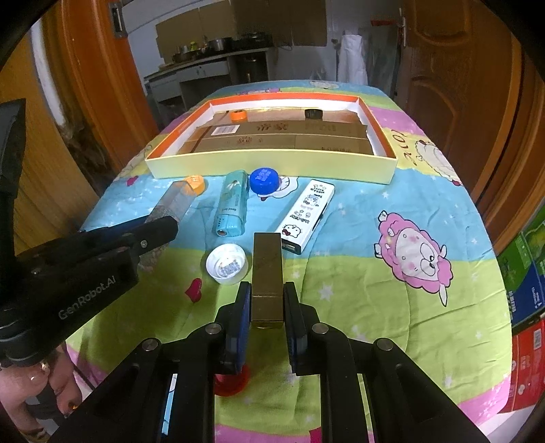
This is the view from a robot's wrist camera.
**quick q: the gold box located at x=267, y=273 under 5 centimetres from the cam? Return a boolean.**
False

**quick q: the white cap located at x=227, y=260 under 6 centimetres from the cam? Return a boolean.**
False

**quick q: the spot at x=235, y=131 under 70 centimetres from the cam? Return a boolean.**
True

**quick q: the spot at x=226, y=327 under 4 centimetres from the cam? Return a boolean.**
False

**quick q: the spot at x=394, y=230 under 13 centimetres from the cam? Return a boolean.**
False

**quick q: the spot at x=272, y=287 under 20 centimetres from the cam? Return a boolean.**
True

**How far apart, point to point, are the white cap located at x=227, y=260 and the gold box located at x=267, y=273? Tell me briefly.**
Roughly 4.6 centimetres.

